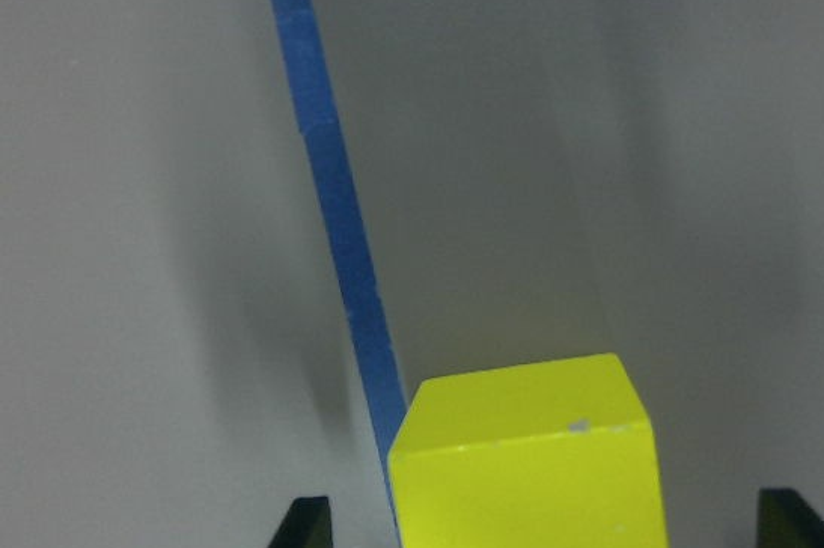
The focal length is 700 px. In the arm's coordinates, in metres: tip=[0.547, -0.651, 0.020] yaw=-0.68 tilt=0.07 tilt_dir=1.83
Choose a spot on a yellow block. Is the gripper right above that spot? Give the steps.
Yellow block: pixel (526, 499)
Where the gripper would land: (540, 509)
Offset right in the picture ≈ -0.003 m
Offset up in the picture ≈ 0.013 m
Picture right, in the arm's axes = (cos(yaw), sin(yaw)) = (cos(-0.68), sin(-0.68)) = (0.778, -0.629)
Picture up, in the arm's axes = (-sin(yaw), cos(yaw)) = (0.629, 0.778)
Move = offset right × picture right + offset up × picture up = -0.003 × (0.778, -0.629) + 0.013 × (0.629, 0.778) = (0.006, 0.012) m
Target = tip + move = (0.547, -0.651) + (0.006, 0.012) = (0.553, -0.639) m
Length of the move = √(0.006² + 0.012²) = 0.013 m
Lined up (within 0.02 m)? 0.013 < 0.02, so yes
